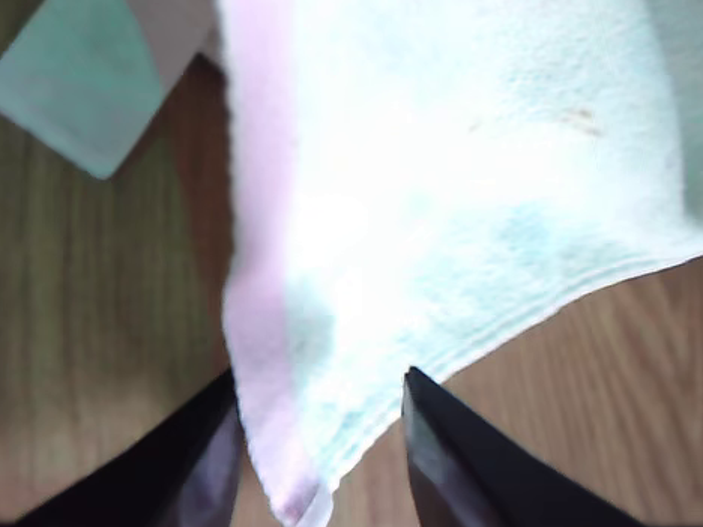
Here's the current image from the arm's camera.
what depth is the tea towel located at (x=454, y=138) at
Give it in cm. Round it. 18
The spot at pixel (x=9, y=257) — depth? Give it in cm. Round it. 13
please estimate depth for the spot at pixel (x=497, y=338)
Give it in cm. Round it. 18
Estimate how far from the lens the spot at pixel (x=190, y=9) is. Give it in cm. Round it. 15
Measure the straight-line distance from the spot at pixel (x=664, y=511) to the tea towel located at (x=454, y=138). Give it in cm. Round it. 12
